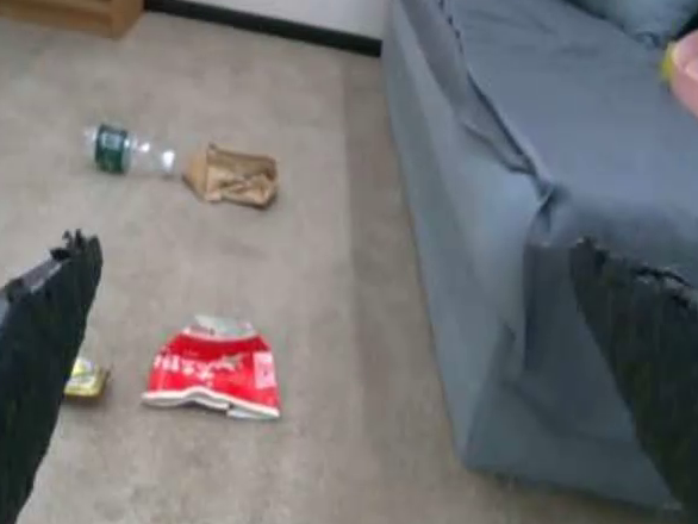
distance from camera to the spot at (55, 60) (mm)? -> Approximately 1441 millimeters.
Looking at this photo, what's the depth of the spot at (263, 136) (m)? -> That's 1.359 meters.
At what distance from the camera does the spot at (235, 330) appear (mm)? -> It's about 738 millimeters away.
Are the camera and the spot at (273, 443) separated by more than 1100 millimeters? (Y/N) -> N
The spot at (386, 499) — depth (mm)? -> Somewhere near 689 millimeters.
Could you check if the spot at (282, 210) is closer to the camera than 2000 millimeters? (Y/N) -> Y
